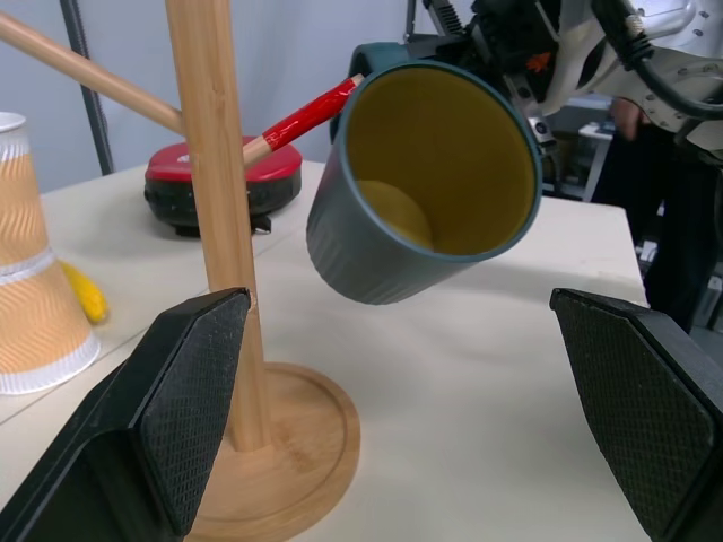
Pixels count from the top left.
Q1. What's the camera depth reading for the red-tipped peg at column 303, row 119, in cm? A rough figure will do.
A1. 19

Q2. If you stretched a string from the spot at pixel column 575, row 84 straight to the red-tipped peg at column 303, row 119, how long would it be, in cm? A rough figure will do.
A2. 15

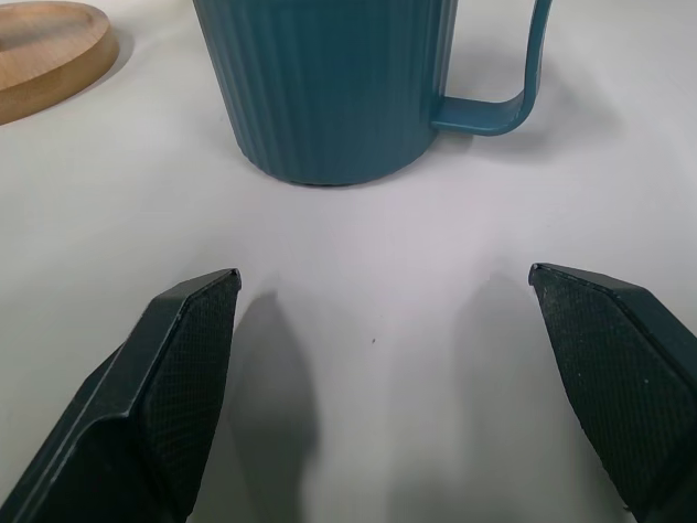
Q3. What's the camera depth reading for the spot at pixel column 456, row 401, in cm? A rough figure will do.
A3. 10

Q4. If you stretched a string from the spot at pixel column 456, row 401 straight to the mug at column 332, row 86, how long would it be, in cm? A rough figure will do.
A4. 8

